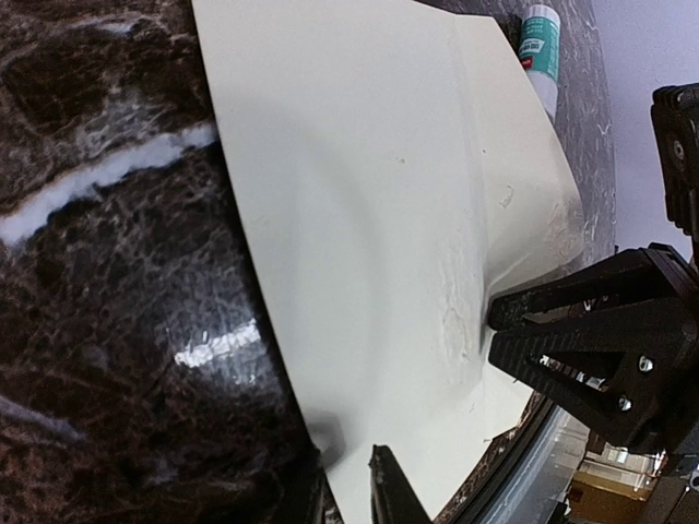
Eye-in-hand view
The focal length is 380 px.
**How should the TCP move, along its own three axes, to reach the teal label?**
The move is 9.9 cm to the right, 12.6 cm up and 12.3 cm forward.

